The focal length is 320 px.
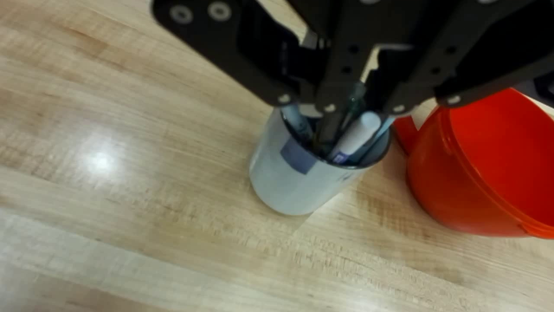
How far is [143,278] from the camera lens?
7.08 inches

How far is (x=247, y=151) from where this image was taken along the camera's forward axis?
0.237 meters

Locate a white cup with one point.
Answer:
(285, 182)

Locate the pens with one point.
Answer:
(357, 134)

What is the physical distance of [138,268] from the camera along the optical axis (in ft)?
0.594
